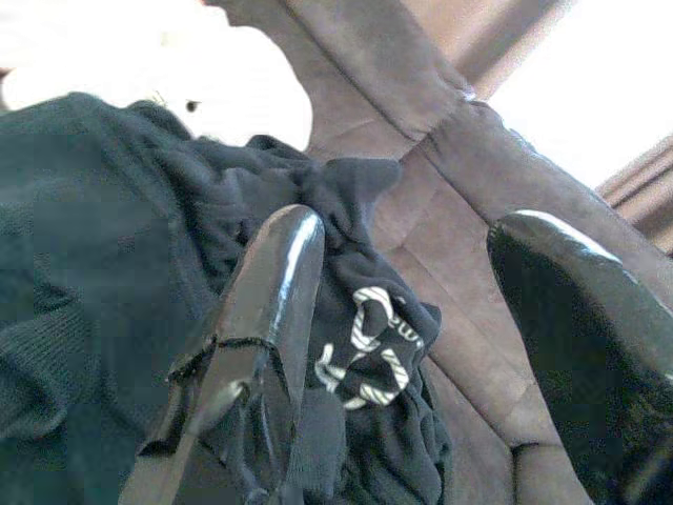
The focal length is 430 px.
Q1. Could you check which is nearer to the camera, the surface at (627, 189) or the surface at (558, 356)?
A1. surface at (558, 356)

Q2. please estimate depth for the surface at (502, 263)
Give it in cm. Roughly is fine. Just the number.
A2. 10

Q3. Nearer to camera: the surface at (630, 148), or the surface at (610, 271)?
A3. surface at (610, 271)

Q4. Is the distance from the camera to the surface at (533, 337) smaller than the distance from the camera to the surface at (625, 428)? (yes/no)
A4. No

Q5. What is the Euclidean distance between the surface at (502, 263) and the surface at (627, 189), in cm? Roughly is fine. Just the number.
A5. 116

